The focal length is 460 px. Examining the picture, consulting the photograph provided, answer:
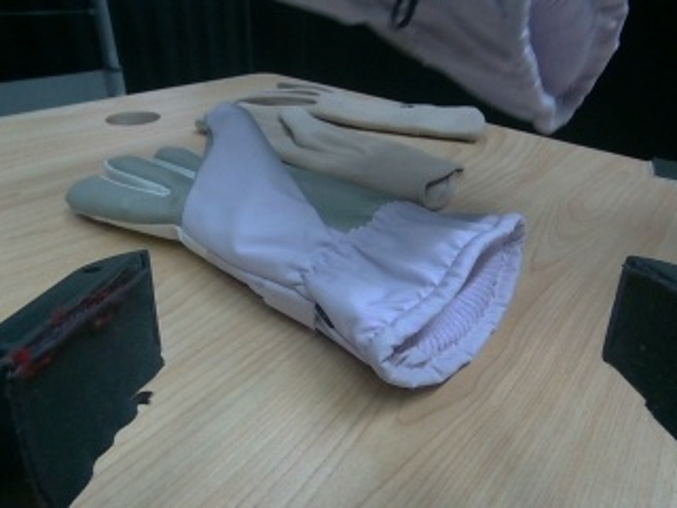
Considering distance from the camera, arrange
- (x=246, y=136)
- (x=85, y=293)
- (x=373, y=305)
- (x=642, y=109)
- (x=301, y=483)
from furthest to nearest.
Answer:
(x=642, y=109)
(x=246, y=136)
(x=373, y=305)
(x=301, y=483)
(x=85, y=293)

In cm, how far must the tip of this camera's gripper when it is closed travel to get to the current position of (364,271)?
6.5

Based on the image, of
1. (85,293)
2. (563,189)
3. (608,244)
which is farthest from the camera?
(563,189)

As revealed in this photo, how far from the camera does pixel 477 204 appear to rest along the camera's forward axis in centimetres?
30.7

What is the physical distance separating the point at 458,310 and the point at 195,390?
0.103 meters

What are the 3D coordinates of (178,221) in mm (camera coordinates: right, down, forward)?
(-80, -16, 228)

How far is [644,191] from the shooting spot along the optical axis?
0.336m

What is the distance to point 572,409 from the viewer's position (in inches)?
6.50

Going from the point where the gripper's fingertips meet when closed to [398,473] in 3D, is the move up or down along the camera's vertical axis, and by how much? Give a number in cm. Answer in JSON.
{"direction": "down", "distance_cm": 6.1}

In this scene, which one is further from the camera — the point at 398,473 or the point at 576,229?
the point at 576,229

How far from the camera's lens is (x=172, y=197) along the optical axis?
0.794ft

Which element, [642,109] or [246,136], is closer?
[246,136]

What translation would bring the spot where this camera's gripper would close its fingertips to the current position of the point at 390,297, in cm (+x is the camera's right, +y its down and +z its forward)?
(0.8, 0.9, 5.3)

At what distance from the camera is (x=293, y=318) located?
200 millimetres

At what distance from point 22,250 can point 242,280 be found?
0.126 m

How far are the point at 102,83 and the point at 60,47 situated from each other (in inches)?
3.60

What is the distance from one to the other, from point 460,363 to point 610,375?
0.061 meters

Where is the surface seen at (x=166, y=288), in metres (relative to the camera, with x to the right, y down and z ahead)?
(-0.081, 0.016, 0.214)

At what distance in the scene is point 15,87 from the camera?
0.841m

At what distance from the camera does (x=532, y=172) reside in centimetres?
36.0

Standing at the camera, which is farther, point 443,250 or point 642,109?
point 642,109

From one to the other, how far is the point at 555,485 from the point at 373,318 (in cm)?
7.5

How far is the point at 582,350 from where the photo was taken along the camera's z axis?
0.192m

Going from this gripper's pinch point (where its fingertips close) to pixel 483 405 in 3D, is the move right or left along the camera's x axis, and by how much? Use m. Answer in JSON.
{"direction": "right", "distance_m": 0.042}

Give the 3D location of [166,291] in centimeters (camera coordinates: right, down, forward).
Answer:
(-8.0, 1.7, 21.3)

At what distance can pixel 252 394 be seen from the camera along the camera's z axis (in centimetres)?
16.4

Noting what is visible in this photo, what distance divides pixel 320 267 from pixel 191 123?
31.1cm
